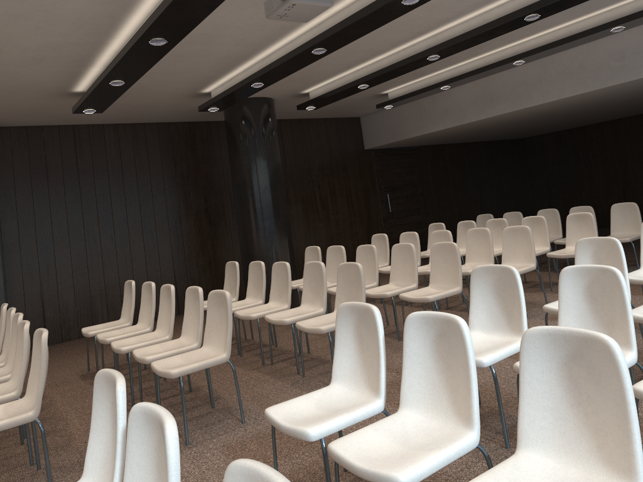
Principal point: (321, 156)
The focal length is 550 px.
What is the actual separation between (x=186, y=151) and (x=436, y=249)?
5.19 metres

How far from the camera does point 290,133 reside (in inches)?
415

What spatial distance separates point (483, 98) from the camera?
8.93 meters

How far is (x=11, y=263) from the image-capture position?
25.0ft

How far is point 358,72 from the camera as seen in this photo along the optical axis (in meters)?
7.37

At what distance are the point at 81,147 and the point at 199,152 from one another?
1.89 metres

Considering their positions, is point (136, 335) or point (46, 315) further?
point (46, 315)

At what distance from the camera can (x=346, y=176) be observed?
11122 mm

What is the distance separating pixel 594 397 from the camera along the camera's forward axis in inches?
70.3

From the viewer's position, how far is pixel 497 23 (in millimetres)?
5387

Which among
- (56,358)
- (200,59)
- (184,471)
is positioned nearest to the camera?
(184,471)

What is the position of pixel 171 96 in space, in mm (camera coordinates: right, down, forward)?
(-2025, -804, 7409)

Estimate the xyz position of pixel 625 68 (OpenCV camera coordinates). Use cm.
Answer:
(392, -113, 708)

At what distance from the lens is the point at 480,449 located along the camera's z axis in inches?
82.8

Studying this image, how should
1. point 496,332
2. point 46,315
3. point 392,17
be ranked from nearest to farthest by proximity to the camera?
point 496,332
point 392,17
point 46,315

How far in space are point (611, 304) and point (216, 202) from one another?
24.2ft

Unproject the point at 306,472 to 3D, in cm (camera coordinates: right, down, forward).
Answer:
(-8, 172, 299)

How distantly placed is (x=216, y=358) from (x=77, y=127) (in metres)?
5.76

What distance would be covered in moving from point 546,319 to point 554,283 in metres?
3.42

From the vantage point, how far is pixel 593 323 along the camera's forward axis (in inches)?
118

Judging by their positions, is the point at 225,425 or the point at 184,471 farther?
the point at 225,425

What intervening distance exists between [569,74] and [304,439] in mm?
6824
